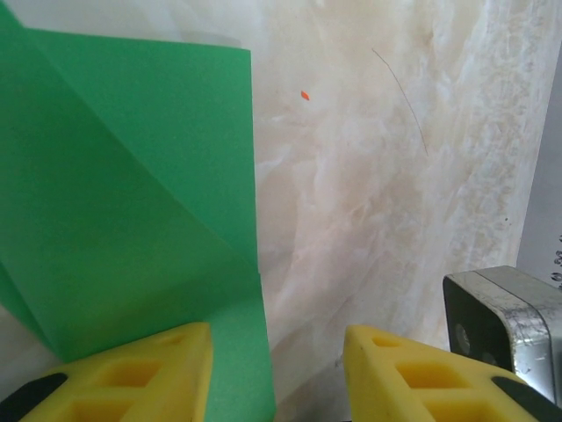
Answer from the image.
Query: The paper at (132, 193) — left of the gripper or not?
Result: yes
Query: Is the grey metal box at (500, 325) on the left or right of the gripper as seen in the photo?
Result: Right!
